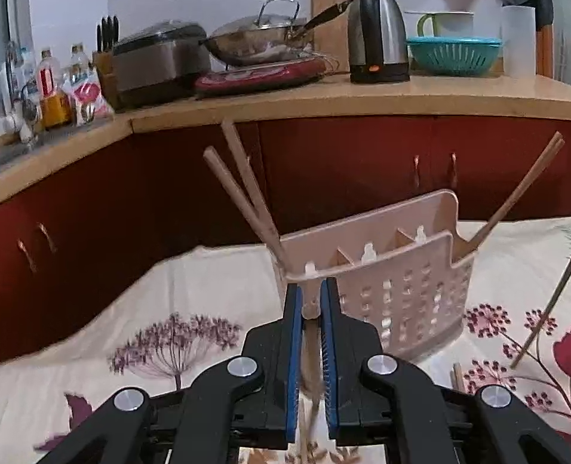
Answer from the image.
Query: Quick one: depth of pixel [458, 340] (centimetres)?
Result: Looks like 35.1 cm.
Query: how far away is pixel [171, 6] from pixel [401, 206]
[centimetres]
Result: roughly 137.6 cm
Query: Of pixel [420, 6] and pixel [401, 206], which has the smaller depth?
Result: The nearer one is pixel [401, 206].
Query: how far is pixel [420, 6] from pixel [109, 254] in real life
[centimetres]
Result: About 117.8 cm, straight-line.
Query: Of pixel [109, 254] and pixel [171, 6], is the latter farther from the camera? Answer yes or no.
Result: yes
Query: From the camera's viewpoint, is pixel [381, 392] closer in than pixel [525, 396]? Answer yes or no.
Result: yes
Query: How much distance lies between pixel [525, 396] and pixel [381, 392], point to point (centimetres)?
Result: Around 30.3 cm.
